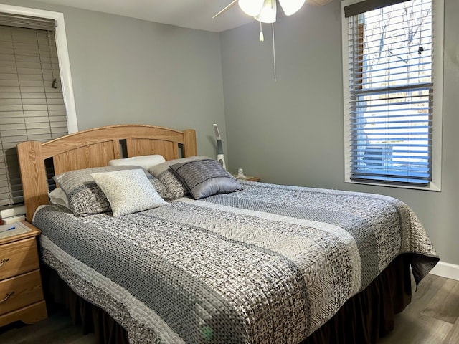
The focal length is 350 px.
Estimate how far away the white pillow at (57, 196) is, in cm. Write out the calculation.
Opposite edges: (58, 187), (67, 208)
Real size: about 16.5 cm
Size in pixels = sqrt((67 - 58)^2 + (208 - 187)^2) = 23 px
Distance from the camera = focal length * real size / size in pixels = 350 * 16.5 / 23 = 251.1 cm
